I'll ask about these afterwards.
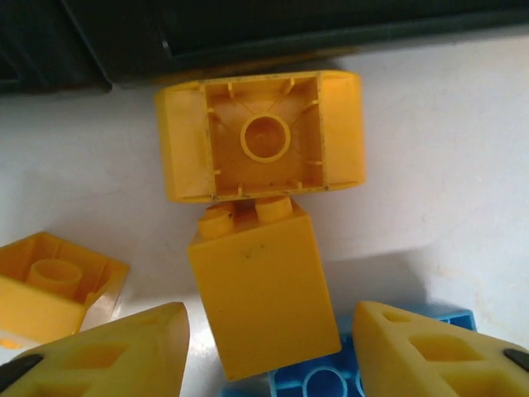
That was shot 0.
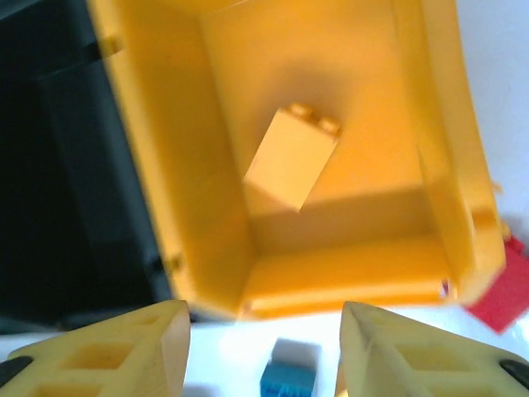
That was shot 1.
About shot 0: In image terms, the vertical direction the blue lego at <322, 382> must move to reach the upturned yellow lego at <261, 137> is up.
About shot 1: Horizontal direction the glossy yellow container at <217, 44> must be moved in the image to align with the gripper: right.
